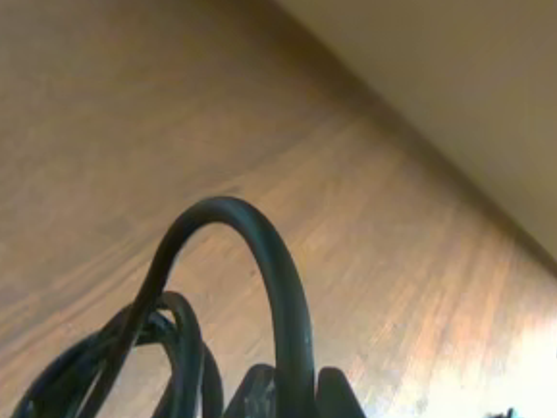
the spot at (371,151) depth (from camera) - 77 cm
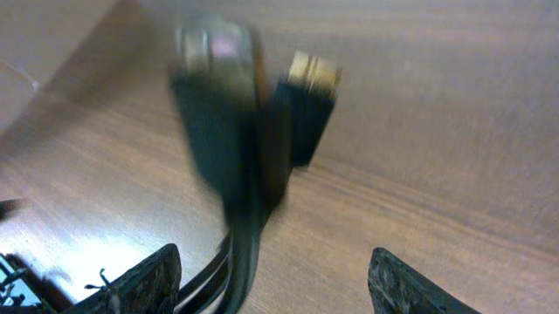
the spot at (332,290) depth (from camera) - 32 cm
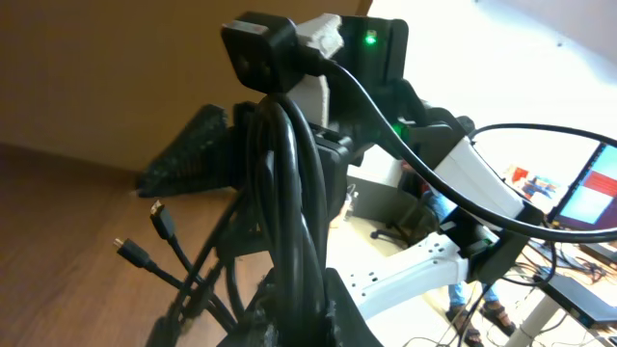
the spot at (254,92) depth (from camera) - 83 cm
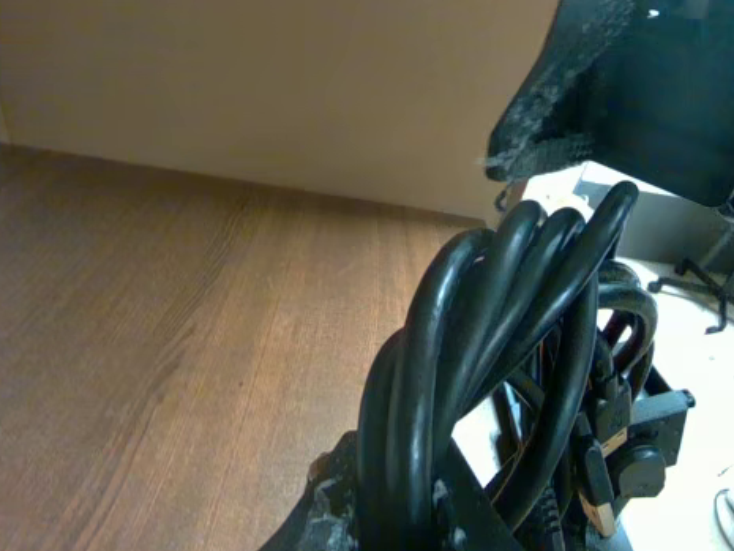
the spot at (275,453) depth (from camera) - 44 cm
